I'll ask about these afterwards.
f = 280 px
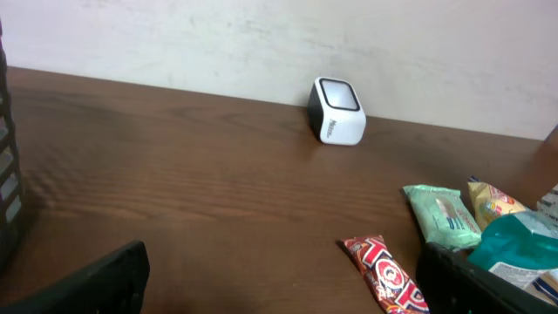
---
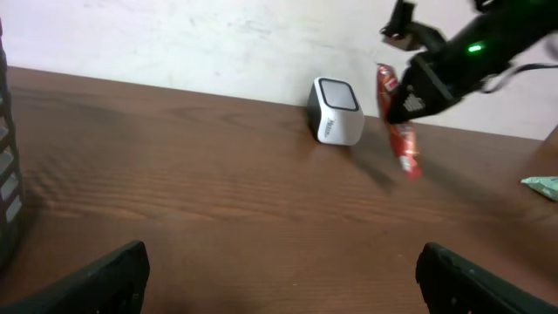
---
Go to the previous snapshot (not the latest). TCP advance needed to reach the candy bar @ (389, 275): 0.127m.
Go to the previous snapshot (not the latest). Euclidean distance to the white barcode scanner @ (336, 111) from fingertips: 0.432m.
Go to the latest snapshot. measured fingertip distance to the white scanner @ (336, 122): 0.416m.
